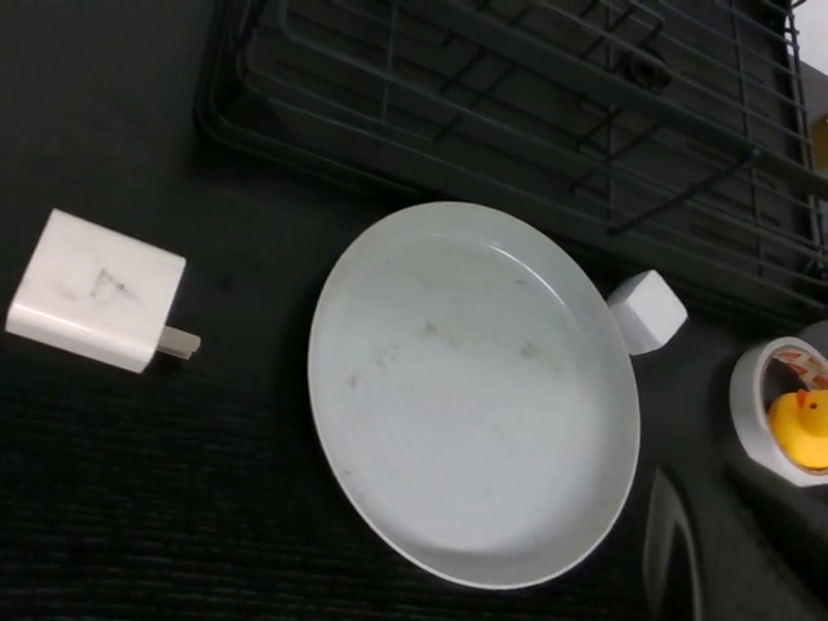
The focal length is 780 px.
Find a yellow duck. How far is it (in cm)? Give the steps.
Location: (789, 414)
Endpoints: (798, 391), (798, 466)
Span in the image = 466 − 391 = 75 px
Physical span ≈ 4.7 cm
Distance from the camera = focal length × physical span / span in the image = 780 × 4.7 / 75 = 48.9 cm
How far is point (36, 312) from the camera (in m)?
0.30
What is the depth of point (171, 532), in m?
0.33
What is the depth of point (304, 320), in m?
0.39
